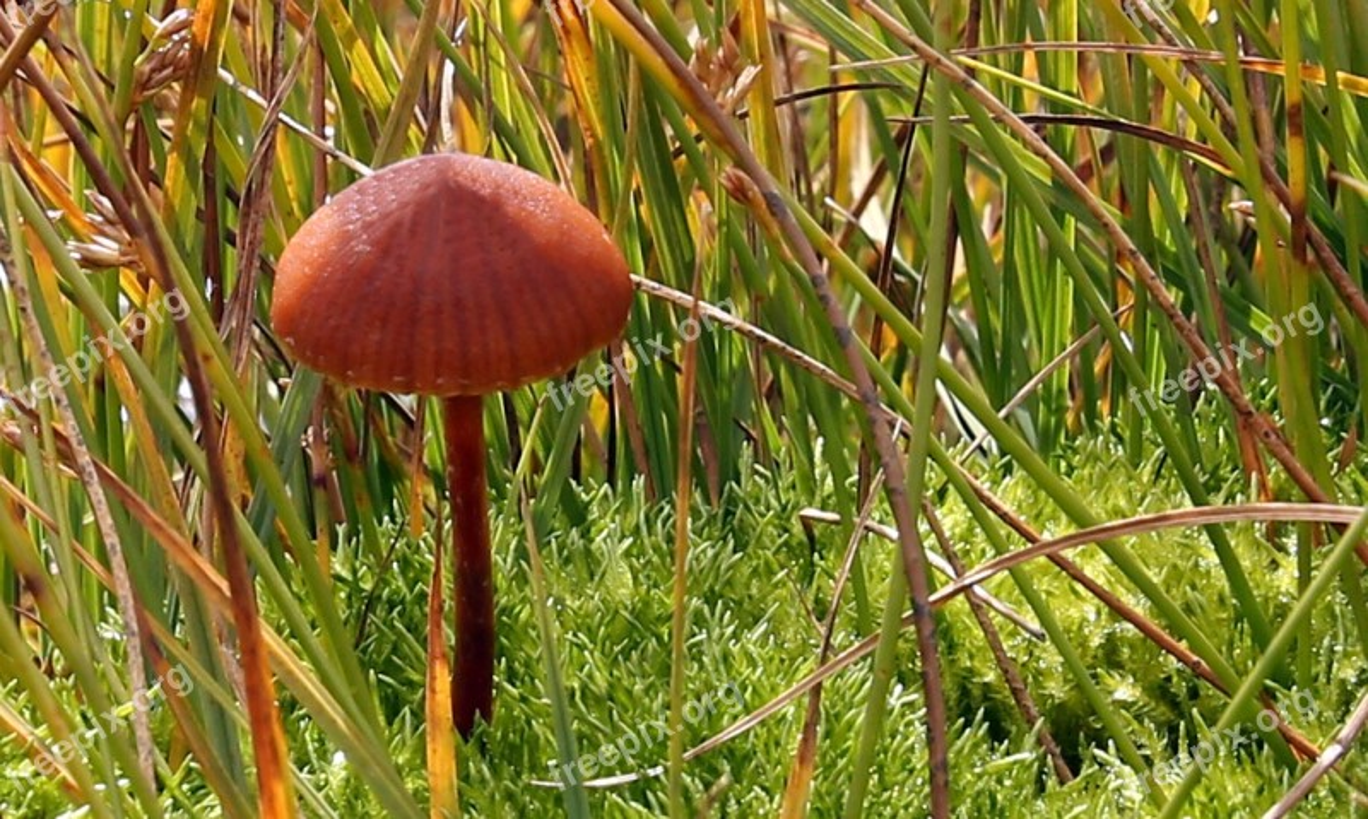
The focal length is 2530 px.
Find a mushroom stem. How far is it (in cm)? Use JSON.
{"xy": [469, 563], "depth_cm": 29.7}
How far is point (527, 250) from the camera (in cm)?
27.0
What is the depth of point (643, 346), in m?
0.345
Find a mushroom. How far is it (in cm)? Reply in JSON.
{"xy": [450, 324], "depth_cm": 26.8}
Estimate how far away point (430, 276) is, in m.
0.267
